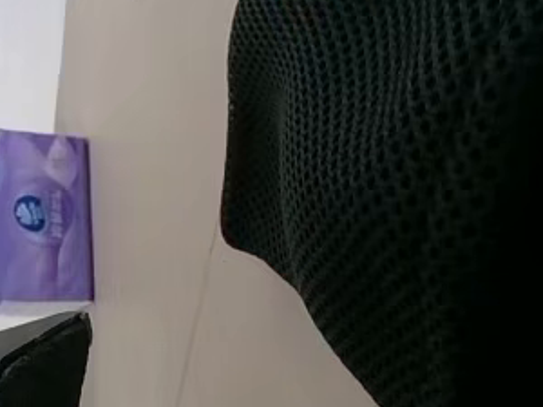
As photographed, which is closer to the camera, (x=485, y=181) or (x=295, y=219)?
(x=485, y=181)

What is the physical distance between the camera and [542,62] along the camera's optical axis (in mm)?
94

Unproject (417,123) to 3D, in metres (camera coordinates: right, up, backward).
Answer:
(0.021, 0.012, -0.107)

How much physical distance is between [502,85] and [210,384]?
0.687 ft

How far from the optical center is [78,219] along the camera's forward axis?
486 mm

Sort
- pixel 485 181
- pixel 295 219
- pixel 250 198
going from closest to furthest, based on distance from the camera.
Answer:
pixel 485 181 < pixel 295 219 < pixel 250 198

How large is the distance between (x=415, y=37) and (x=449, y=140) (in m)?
0.02

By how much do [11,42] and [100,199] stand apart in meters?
0.29

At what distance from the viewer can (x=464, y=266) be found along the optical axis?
0.10 metres

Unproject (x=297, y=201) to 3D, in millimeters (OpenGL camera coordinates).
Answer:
(5, 0, -143)

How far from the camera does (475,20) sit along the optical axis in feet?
0.34

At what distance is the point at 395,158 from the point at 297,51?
5.5 cm

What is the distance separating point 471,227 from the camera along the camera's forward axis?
0.10m

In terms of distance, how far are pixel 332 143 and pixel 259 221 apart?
0.07 metres

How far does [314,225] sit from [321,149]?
15 millimetres

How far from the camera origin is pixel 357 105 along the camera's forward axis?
0.13 m

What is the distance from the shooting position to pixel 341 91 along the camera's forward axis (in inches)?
5.42

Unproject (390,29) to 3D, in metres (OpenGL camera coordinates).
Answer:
(0.020, 0.029, -0.125)

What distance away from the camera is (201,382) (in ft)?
0.96

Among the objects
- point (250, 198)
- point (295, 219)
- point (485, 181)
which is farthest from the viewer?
point (250, 198)

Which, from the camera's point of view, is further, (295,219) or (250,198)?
(250,198)

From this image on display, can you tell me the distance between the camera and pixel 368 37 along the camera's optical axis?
131 millimetres
